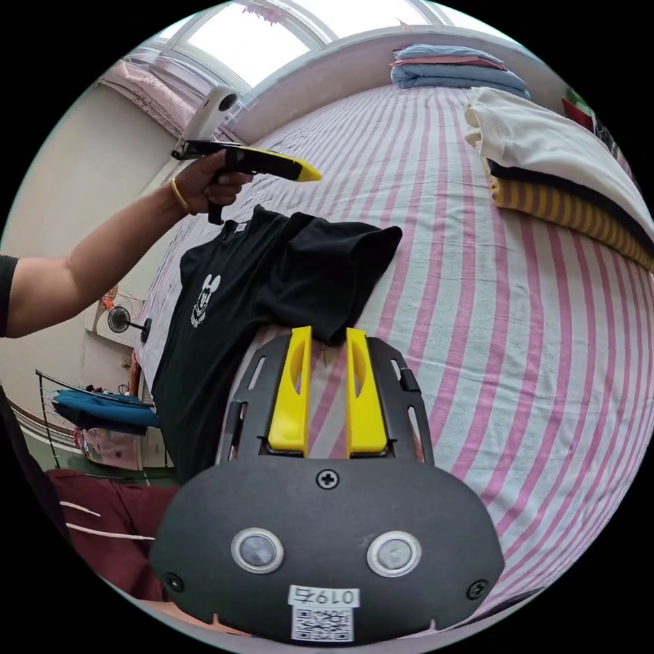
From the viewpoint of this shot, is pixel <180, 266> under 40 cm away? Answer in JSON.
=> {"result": false}
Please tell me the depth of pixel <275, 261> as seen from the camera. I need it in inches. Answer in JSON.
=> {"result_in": 14.1}
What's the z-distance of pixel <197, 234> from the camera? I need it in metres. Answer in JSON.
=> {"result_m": 0.967}
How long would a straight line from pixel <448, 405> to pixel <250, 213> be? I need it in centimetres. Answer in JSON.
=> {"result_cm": 73.7}
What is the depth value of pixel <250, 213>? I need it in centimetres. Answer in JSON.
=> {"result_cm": 55.4}
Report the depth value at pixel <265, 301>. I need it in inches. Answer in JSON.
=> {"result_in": 12.7}
